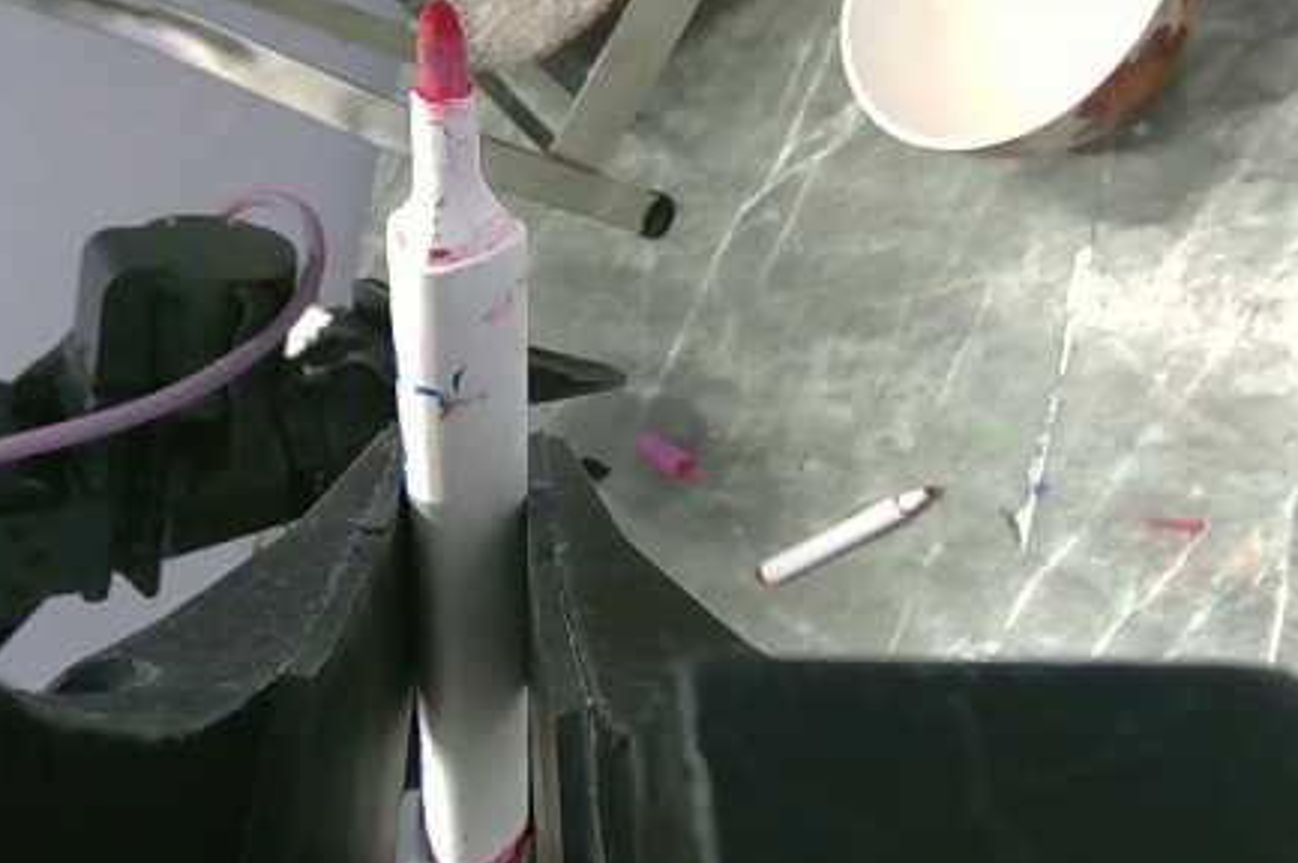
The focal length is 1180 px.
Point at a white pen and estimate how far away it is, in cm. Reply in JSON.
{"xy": [448, 298], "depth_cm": 10.7}
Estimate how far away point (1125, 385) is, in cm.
37.9
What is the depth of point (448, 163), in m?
0.102
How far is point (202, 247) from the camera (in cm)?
39.0
